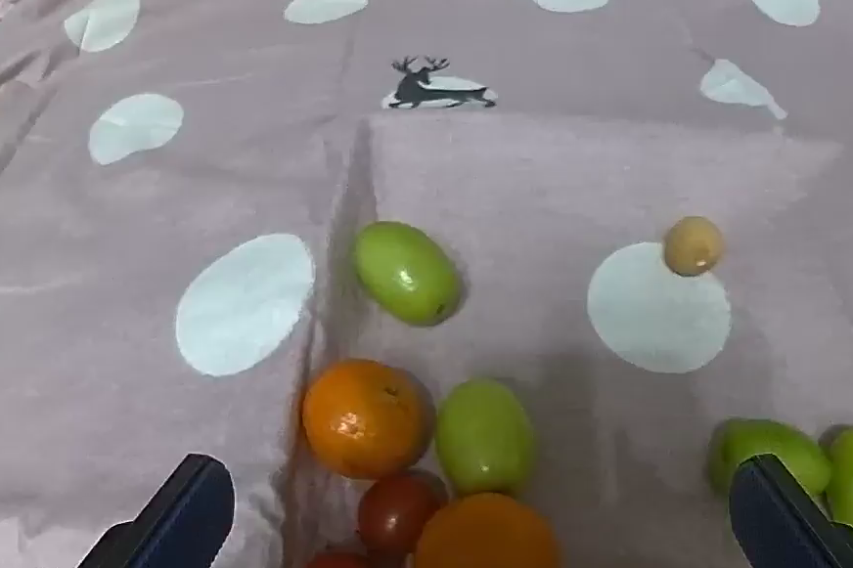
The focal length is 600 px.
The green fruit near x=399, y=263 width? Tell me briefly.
About 0.034m.
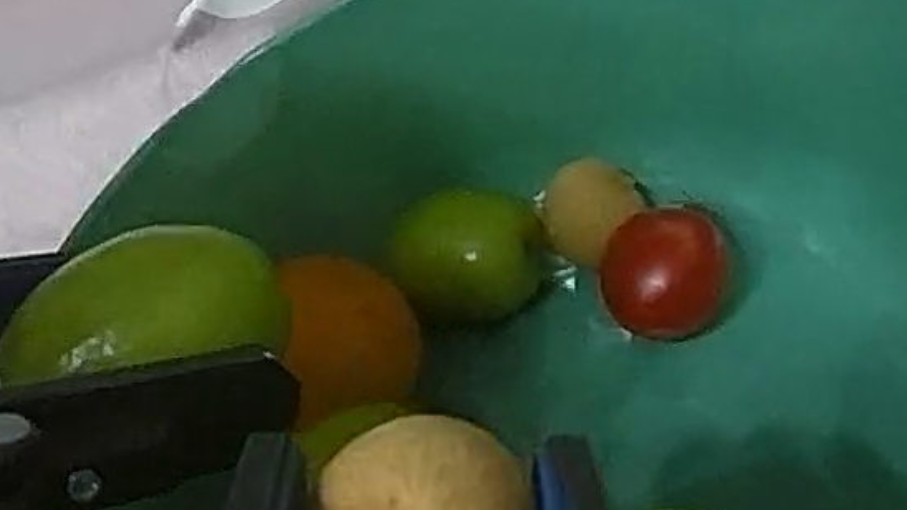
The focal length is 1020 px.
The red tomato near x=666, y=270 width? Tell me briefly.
About 0.029m.
